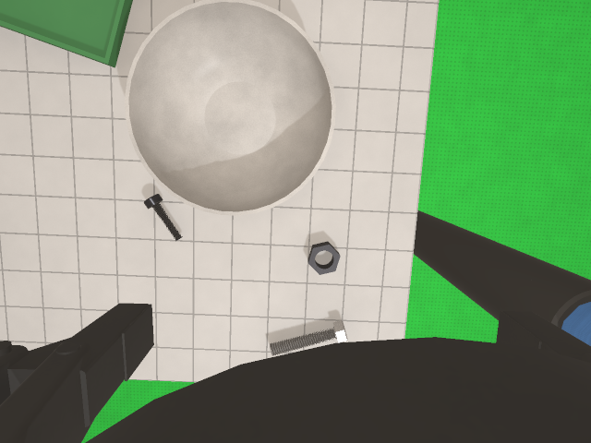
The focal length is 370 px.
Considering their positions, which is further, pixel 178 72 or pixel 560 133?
pixel 560 133

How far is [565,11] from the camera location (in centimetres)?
110.3

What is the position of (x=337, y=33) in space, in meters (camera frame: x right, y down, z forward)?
(0.036, -0.159, 0.316)

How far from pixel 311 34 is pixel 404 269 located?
0.740ft

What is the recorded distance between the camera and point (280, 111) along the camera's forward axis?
1.055 feet

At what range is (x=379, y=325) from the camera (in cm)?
35.9

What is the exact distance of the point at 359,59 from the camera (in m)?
0.319

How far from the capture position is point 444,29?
1.109 metres

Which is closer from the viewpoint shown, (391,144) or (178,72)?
(178,72)

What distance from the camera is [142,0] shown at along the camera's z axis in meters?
0.311

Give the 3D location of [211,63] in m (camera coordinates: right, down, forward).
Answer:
(-0.069, -0.132, 0.310)

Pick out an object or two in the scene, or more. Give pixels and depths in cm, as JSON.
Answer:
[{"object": "bolt", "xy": [310, 339], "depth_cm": 34.8}, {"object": "nut", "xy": [331, 264], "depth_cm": 33.9}]

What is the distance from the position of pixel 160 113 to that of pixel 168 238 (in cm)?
11.1

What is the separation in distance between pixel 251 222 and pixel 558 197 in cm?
122.8

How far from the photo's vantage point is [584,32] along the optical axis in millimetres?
1113

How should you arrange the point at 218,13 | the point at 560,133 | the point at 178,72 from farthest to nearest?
1. the point at 560,133
2. the point at 178,72
3. the point at 218,13

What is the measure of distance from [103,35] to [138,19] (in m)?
0.031

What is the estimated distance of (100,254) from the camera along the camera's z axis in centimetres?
34.6
